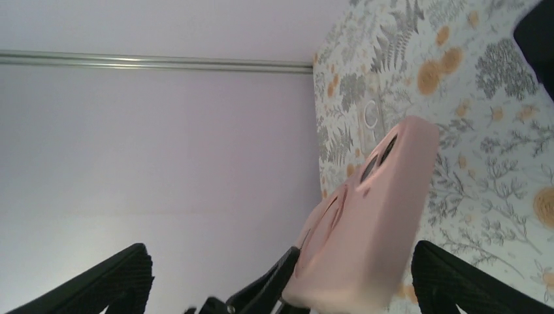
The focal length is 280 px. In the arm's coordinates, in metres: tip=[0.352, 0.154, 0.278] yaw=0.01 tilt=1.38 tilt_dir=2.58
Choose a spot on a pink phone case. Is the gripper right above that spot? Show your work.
Pink phone case: at (357, 238)
Going straight down, the gripper lands at: (340, 256)
Offset right in the image ≈ 0.008 m
Offset up in the image ≈ 0.007 m
Image right, in the arm's axes = (cos(yaw), sin(yaw)) = (cos(0.01), sin(0.01)) = (1.000, 0.010)
Image up, in the arm's axes = (-sin(yaw), cos(yaw)) = (-0.010, 1.000)
Move = offset right × image right + offset up × image up = 0.008 × (1.000, 0.010) + 0.007 × (-0.010, 1.000) = (0.008, 0.007) m
New position = tip + move = (0.352, 0.154) + (0.008, 0.007) = (0.360, 0.161) m
Distance to move = √(0.008² + 0.007²) = 0.011 m
Lined up (within 0.02 m)? 0.011 < 0.02, so yes
